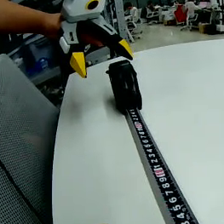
* **depth to the spot at pixel (222, 182) (m):** 0.16
* **depth to the spot at pixel (133, 24) (m):** 4.44
* **depth to the case located at (125, 84) (m):** 0.31
* **depth to the spot at pixel (78, 72) (m):** 0.32
* **depth to the spot at pixel (111, 129) (m):** 0.31
* **depth to the spot at pixel (196, 81) (m):** 0.37
* **nearer of the spot at pixel (24, 163) and the spot at pixel (216, 29):** spot at pixel (24, 163)
